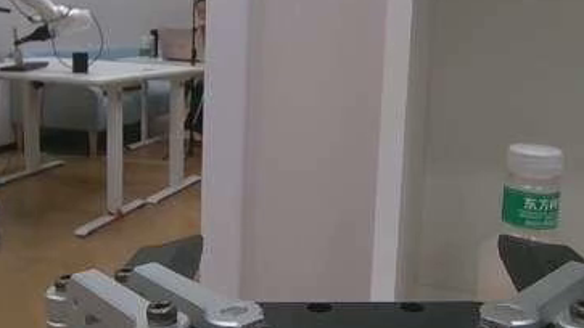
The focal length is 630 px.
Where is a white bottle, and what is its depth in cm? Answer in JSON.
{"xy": [530, 209], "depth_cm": 45.7}
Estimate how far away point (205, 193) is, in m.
0.767
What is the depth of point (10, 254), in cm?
269.8
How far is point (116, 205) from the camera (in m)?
3.234
